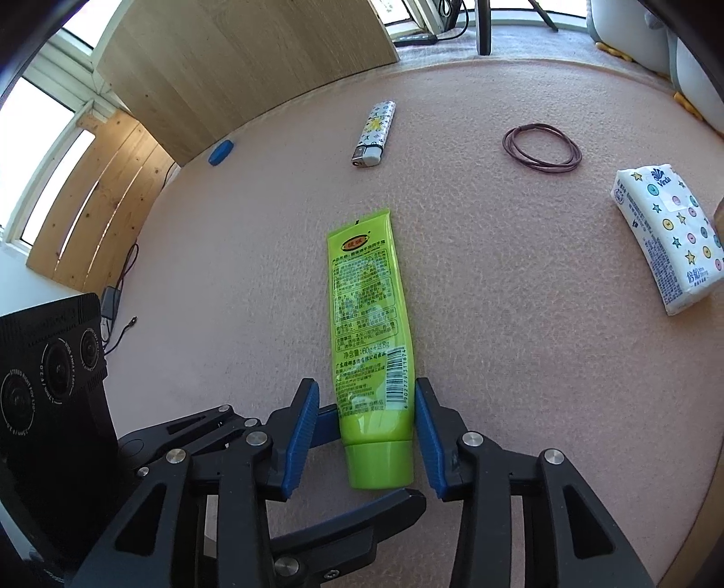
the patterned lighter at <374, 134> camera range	18.8 cm
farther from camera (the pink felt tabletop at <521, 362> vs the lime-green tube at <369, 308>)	the lime-green tube
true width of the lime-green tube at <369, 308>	4.0 cm
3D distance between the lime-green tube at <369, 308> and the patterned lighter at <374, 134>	14.9 cm
